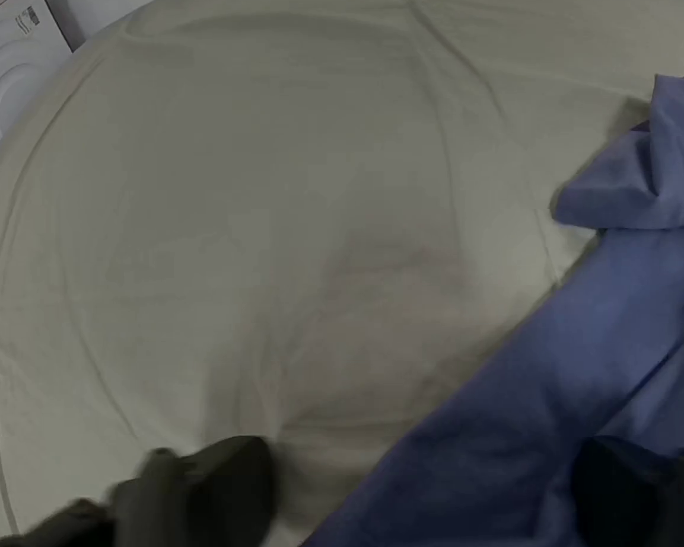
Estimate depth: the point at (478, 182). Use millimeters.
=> 126 millimeters
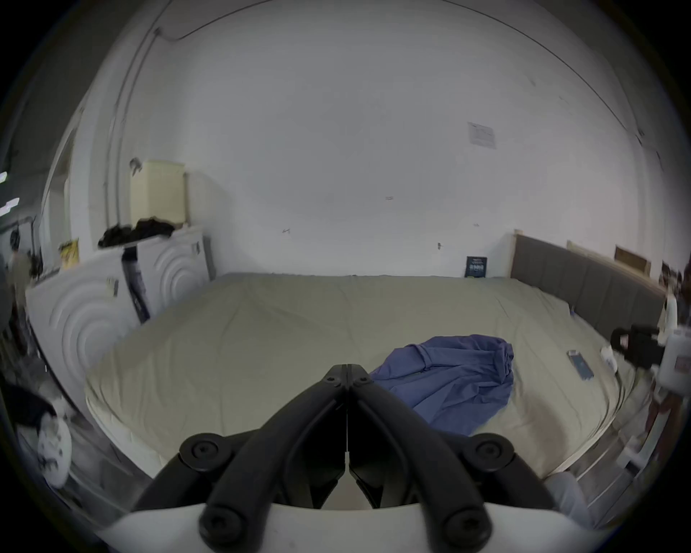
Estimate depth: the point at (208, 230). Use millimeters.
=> 1279 millimeters
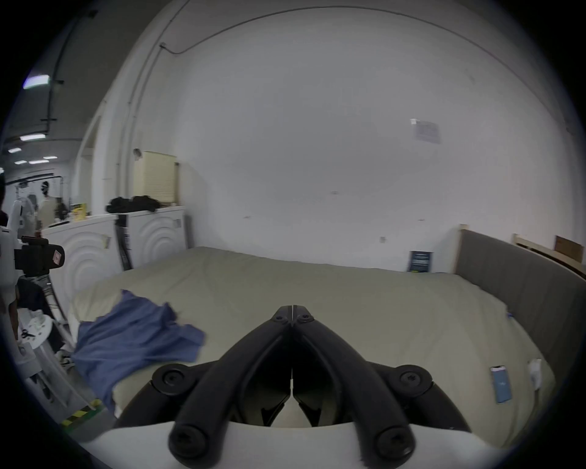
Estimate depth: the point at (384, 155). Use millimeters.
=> 954 millimeters
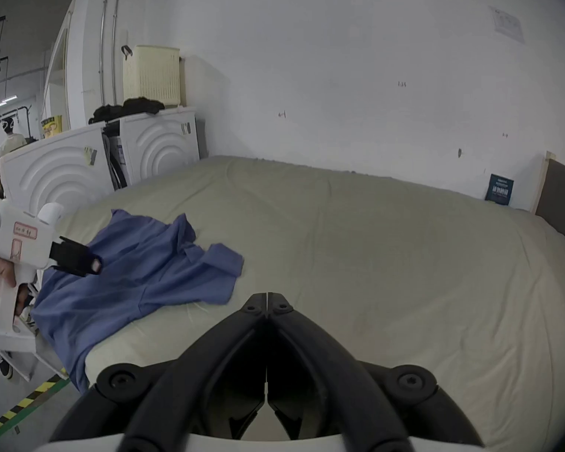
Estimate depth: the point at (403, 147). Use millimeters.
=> 894 millimeters
